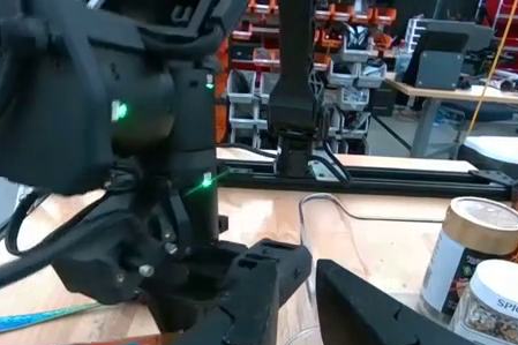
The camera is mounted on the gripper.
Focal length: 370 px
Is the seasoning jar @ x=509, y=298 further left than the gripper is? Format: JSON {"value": false}
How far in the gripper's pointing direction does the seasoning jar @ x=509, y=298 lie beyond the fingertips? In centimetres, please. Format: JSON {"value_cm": 9.5}
